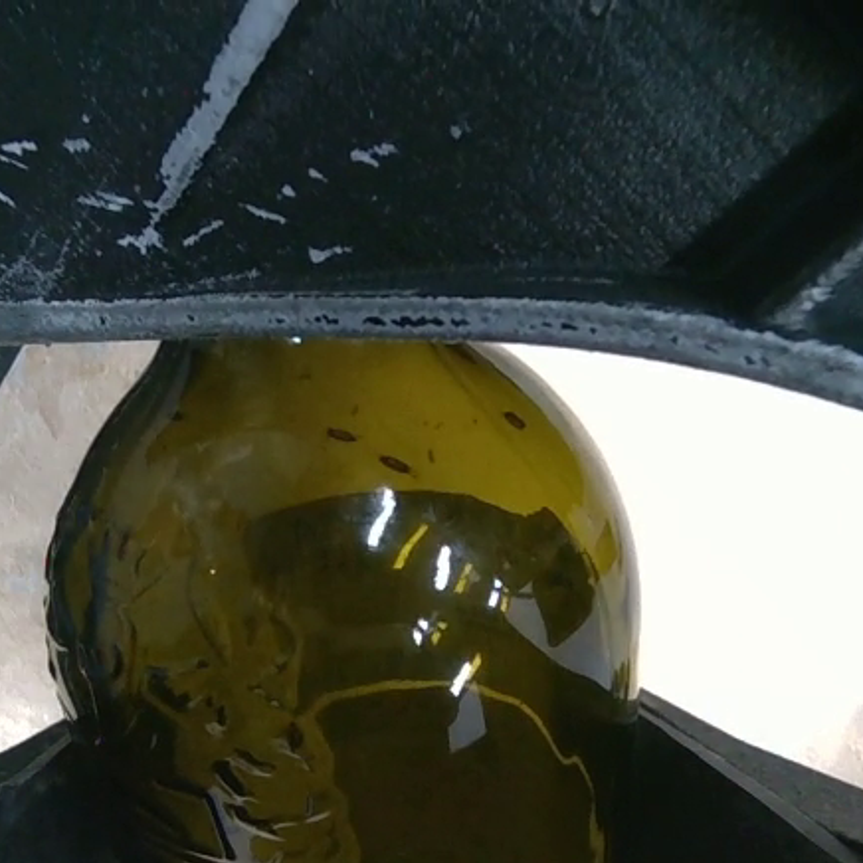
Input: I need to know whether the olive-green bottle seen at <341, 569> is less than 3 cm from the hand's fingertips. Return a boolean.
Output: False
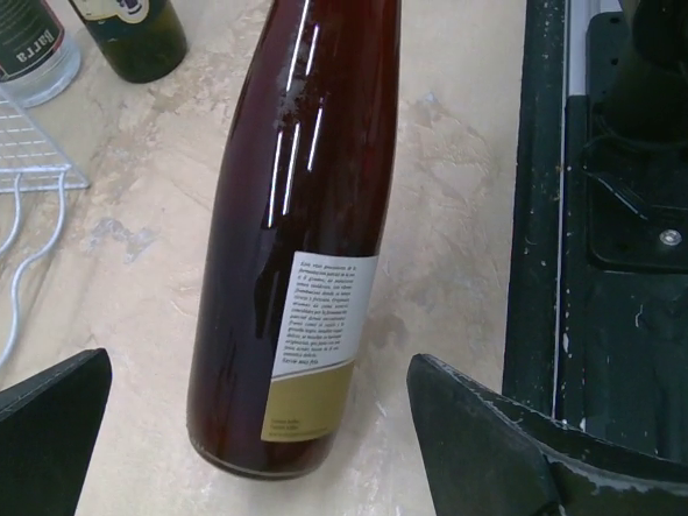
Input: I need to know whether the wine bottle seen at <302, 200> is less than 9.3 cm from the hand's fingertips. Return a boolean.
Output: True
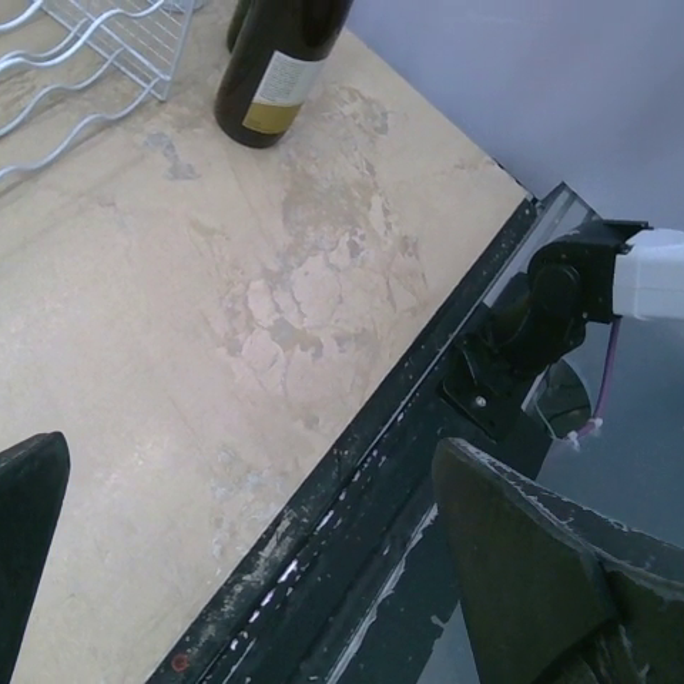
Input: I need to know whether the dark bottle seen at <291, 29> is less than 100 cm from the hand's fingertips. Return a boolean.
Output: True
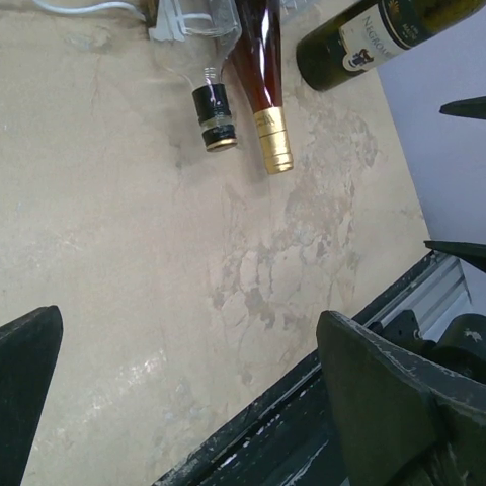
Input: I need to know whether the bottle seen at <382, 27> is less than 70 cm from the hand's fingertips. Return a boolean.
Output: True
